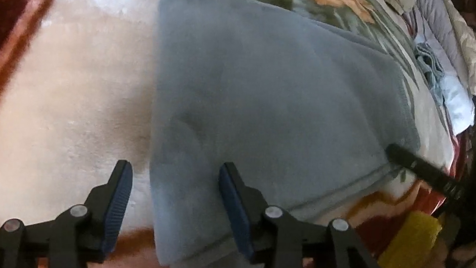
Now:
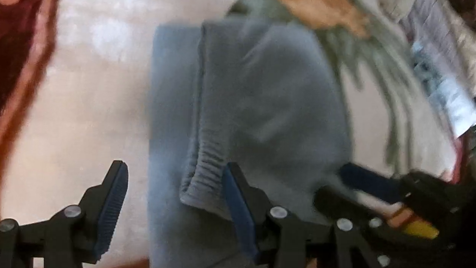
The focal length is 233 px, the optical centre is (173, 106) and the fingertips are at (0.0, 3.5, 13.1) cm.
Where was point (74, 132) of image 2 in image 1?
[66, 82]
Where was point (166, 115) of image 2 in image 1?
[171, 66]
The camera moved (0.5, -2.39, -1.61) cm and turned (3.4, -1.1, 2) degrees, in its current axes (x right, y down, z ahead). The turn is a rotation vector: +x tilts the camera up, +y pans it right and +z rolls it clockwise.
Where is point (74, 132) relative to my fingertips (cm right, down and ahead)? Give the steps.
Match in image 1: (66, 82)
Lens distortion: too large to triangulate
Depth ≈ 16.1 cm
Right of the camera ≈ -7.4 cm
Down from the camera ≈ 1.9 cm
From the fingertips = (right, down, depth) - fingertips = (-7.4, 1.9, 16.1) - (0.0, 3.5, 13.1) = (-7.4, -1.6, 3.0) cm
Between the fingers? no
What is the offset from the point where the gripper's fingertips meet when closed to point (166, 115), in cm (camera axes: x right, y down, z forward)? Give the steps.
Match in image 1: (171, 66)
Lens distortion: small
With the camera's turn undone = (171, 66) rotated by (-3.4, 1.1, -2) degrees = (174, 80)
Shift in y = 80 - 115 = -35 px
Pixels from centre = 80 - 106 = -26 px
Depth = (focal length * move down - pixels from centre * move ahead) / shift = (233 * (-2.39) - (-26) * (-1.61)) / (-35) = (-556.87 - 41.86) / (-35) = -598.73 / (-35) = 17.1 cm
Right of the camera = (x - centre x) * depth / focal length = (166 - 173) * 17.1 / 233 = -0.5 cm
Down from the camera = (y - centre y) * depth / focal length = (115 - 106) * 17.1 / 233 = 0.7 cm
From the fingertips = (right, down, depth) - fingertips = (-0.5, 0.7, 17.1) - (0.0, 3.5, 13.1) = (-0.5, -2.8, 4.0) cm
Between the fingers? no
